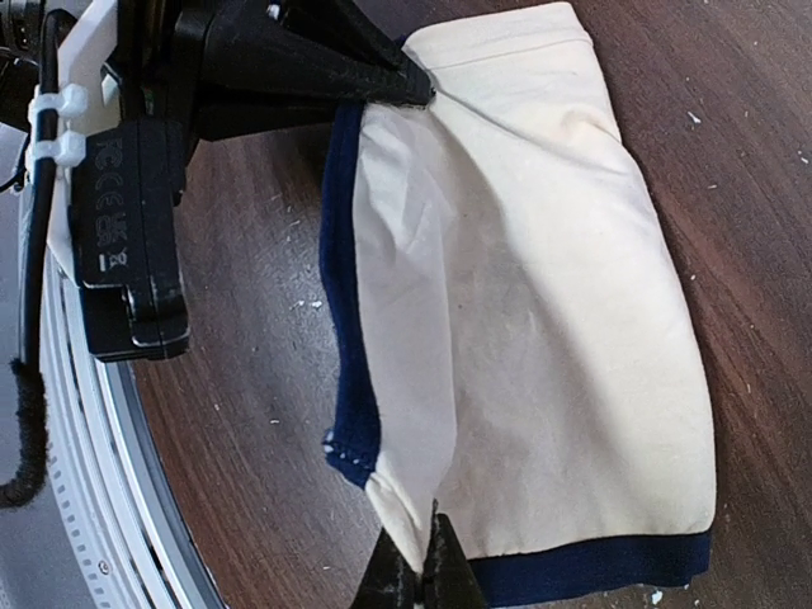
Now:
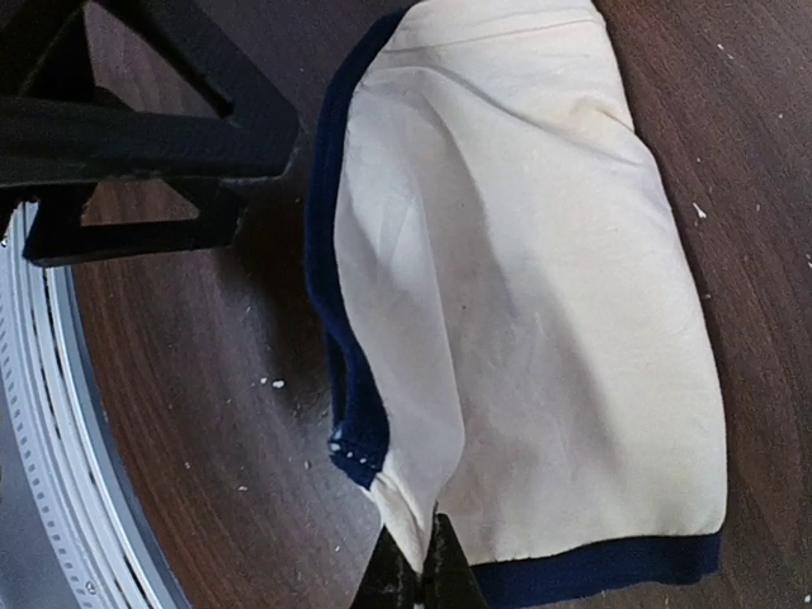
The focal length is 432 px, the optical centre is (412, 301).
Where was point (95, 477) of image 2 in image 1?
[117, 442]
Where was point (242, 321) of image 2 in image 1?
[282, 251]
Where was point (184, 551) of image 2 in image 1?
[207, 507]
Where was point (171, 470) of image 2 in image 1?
[199, 416]
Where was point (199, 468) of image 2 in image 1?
[229, 408]
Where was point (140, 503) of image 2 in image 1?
[163, 461]
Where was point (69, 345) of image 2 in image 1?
hidden
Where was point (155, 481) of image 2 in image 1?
[181, 433]
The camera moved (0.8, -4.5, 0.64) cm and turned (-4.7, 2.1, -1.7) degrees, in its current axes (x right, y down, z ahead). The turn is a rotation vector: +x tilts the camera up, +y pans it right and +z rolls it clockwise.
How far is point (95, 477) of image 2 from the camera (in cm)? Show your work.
In image 1: (117, 442)
Lens distortion: too large to triangulate
Depth by eye ≈ 19.4 cm
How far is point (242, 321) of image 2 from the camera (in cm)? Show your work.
In image 1: (282, 251)
Lens distortion: too large to triangulate
Depth by eye ≈ 16.3 cm
